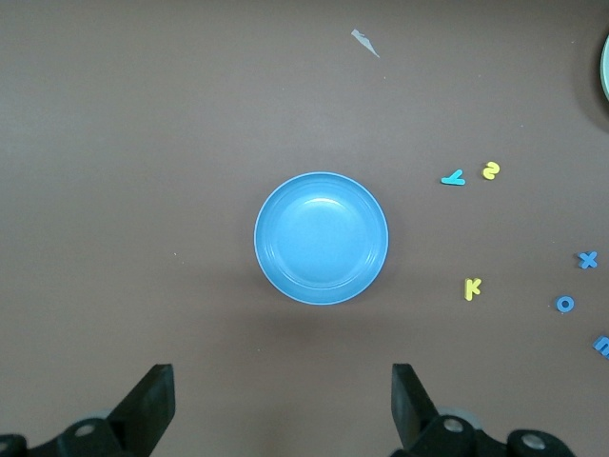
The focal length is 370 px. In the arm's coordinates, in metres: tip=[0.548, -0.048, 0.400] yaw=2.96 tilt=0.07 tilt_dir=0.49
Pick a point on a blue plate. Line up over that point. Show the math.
Blue plate: at (321, 239)
Going straight down, the gripper lands at: (316, 238)
Offset right in the image ≈ 0.008 m
Offset up in the image ≈ -0.003 m
Image right, in the arm's axes = (cos(yaw), sin(yaw)) = (cos(2.96), sin(2.96)) = (-0.984, 0.181)
Image up, in the arm's axes = (-sin(yaw), cos(yaw)) = (-0.181, -0.984)
Move = offset right × image right + offset up × image up = 0.008 × (-0.984, 0.181) + (-0.003) × (-0.181, -0.984) = (-0.007, 0.004) m
Goal = tip + move = (0.548, -0.048) + (-0.007, 0.004) = (0.541, -0.044) m
Distance to move = √((-0.007)² + 0.004²) = 0.008 m
Lined up before moving (within 0.02 m)? 0.008 < 0.02, so yes
